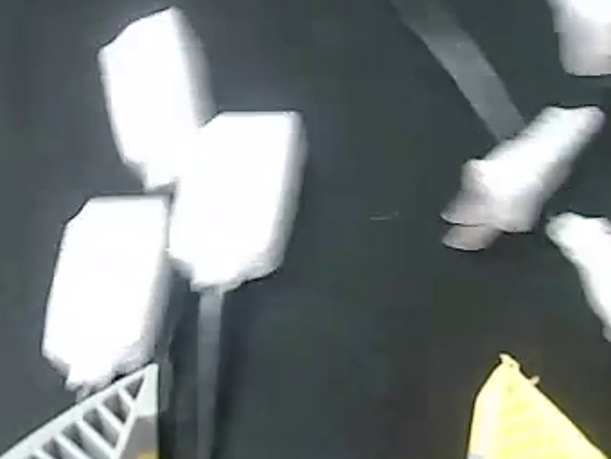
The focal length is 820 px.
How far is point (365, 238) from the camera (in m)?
0.237
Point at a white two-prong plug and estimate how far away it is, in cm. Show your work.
Position in the image: (507, 184)
Edge pixels: (463, 248), (558, 108)
Apparent size = √((558 - 463)² + (248 - 108)²) = 169 px
Real size ≈ 5.1 cm
Depth = focal length · real size / apparent size = 820 · 5.1 / 169 = 24.7 cm
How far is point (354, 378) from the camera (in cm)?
22.1
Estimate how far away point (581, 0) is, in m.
0.251
